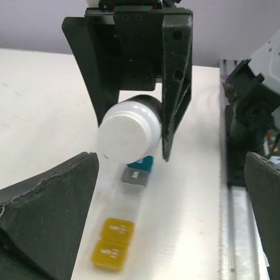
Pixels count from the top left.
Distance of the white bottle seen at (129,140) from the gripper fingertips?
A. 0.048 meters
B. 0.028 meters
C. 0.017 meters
A.
